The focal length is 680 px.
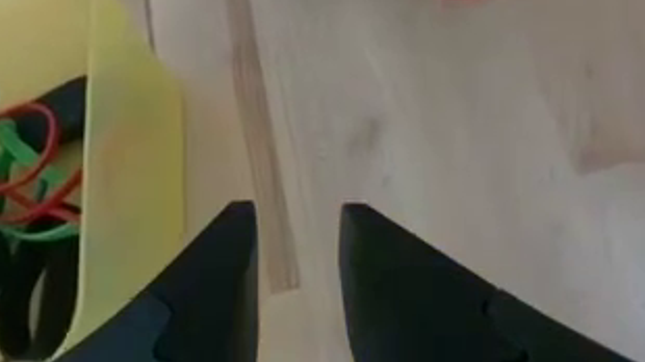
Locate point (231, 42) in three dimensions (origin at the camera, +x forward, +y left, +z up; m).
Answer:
(0.253, 0.035, 0.053)

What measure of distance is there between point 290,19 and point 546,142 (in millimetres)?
99

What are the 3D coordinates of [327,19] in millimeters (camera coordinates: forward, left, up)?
(242, -2, 59)

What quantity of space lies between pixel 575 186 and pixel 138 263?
0.419ft

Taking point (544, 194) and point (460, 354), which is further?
point (544, 194)

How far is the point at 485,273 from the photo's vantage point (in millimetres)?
202

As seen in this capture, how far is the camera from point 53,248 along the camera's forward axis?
0.226m

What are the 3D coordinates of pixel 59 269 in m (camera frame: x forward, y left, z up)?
(0.226, 0.091, -0.031)

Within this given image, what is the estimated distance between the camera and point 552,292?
0.196m

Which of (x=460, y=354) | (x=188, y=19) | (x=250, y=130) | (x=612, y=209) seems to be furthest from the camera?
(x=188, y=19)

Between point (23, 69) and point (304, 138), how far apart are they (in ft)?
0.374

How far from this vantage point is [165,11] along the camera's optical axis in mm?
268

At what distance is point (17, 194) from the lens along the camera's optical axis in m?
0.230

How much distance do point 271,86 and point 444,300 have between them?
0.176 metres

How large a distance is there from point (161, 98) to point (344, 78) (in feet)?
0.211

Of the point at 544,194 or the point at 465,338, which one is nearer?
the point at 465,338

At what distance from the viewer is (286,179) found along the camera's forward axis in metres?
0.230

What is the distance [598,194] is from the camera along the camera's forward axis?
0.199 metres

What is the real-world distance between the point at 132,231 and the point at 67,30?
0.275 feet

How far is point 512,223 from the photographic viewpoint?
0.204 m

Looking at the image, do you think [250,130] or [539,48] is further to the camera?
[250,130]

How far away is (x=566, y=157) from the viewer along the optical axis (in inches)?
8.03

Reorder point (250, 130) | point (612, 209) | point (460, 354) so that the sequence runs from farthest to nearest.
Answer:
point (250, 130) > point (612, 209) > point (460, 354)
